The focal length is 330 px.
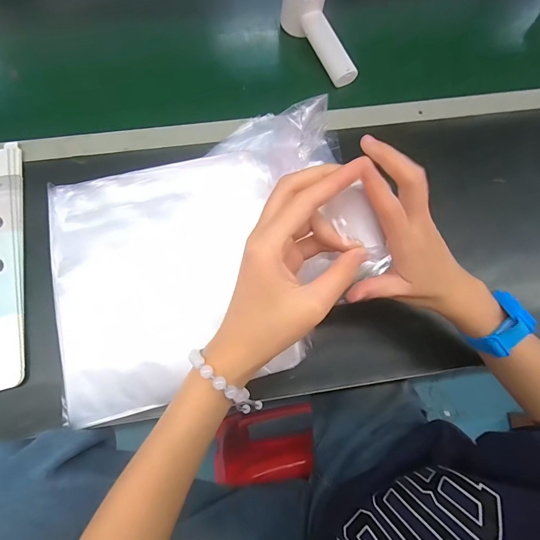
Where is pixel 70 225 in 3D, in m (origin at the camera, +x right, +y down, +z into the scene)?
(-0.216, -0.047, 0.354)

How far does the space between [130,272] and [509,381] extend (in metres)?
0.389

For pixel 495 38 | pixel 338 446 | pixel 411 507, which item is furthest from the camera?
pixel 495 38

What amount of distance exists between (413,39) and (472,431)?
1165 mm

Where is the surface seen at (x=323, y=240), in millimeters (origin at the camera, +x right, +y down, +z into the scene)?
(38, -21, 235)

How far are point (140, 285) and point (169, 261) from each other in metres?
0.038

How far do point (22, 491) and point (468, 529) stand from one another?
13.03 inches

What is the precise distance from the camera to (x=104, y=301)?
0.332 m

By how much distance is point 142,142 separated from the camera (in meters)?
0.405

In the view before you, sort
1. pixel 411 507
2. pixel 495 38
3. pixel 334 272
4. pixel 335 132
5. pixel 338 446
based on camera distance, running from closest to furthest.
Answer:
1. pixel 334 272
2. pixel 411 507
3. pixel 335 132
4. pixel 338 446
5. pixel 495 38

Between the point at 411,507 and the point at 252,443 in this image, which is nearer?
the point at 411,507

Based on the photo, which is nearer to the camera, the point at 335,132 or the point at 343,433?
the point at 335,132

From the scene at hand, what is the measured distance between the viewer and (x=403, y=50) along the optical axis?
41.47 inches

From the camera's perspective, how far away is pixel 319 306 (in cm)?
21.0

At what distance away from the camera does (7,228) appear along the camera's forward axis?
36.2 centimetres

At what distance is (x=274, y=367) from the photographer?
0.340m

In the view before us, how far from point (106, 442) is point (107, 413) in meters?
0.040

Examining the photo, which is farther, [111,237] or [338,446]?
[338,446]

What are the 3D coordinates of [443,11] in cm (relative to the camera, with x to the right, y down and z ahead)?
(47.8, -71.5, 93.2)

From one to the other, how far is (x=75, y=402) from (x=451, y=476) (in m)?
0.348

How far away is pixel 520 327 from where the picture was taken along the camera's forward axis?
28.2cm

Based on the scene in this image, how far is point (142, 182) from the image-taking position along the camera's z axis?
1.227 ft

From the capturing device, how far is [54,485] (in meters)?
0.251
